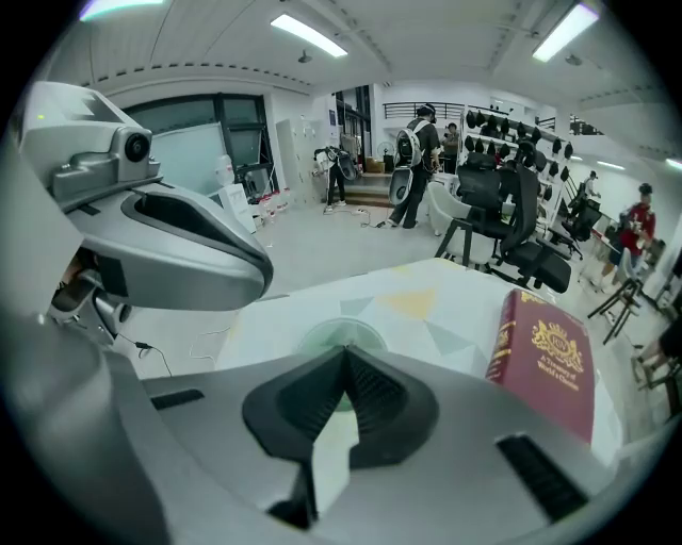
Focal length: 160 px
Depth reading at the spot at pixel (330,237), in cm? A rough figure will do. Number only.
211
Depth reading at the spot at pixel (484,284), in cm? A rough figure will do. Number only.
26
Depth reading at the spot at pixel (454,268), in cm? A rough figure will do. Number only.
31
